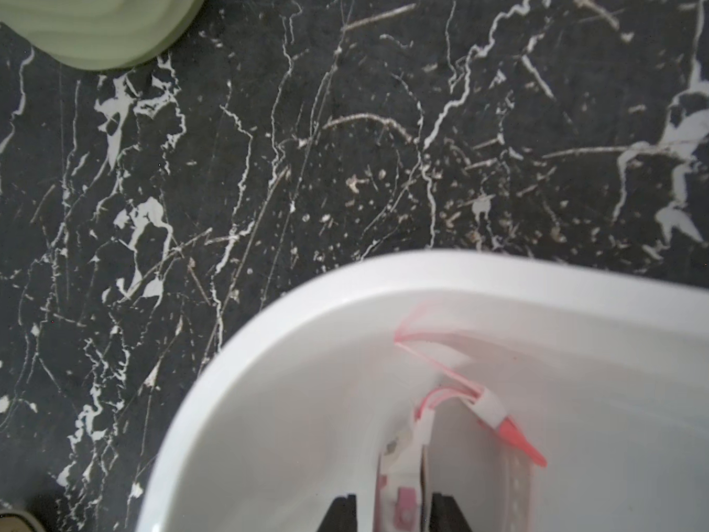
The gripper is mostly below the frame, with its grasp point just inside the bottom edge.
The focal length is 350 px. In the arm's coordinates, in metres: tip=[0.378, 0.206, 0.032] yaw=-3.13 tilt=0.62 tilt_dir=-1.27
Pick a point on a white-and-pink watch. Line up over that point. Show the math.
White-and-pink watch: pixel (401, 512)
Where the gripper would land: (414, 516)
Error right in the picture ≈ -0.001 m
Error up in the picture ≈ 0.006 m
Picture right, in the arm's axes = (cos(yaw), sin(yaw)) = (cos(-3.13), sin(-3.13)) = (-1.000, -0.012)
Picture up, in the arm's axes = (-sin(yaw), cos(yaw)) = (0.012, -1.000)
Move = error right × picture right + error up × picture up = -0.001 × (-1.000, -0.012) + 0.006 × (0.012, -1.000) = (0.001, -0.006) m
Goal = tip + move = (0.378, 0.206) + (0.001, -0.006) = (0.379, 0.200) m
Length of the move = √(0.001² + (-0.006)²) = 0.006 m
Lined up before moving (within 0.02 m)? 0.006 < 0.02, so yes
